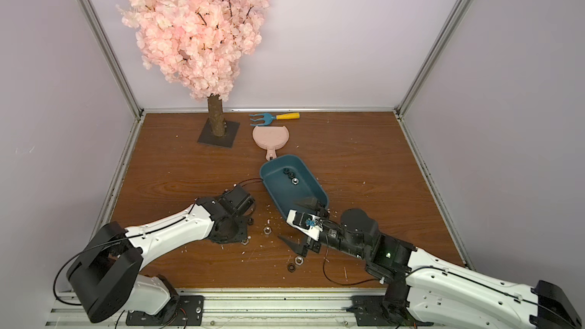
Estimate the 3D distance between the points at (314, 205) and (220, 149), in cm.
53.0
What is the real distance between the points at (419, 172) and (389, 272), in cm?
62.5
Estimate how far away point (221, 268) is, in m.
0.826
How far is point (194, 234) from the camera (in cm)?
56.7
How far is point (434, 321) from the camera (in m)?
0.593
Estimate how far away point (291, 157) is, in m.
1.000
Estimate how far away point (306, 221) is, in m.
0.594
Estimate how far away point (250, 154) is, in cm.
108.3
